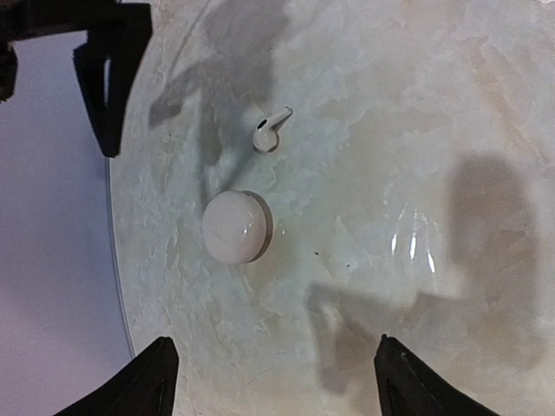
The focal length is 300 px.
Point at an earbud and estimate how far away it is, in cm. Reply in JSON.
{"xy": [264, 138], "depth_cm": 18.8}
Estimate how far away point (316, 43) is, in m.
0.18
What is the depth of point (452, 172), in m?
0.13
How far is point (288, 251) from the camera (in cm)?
18.4
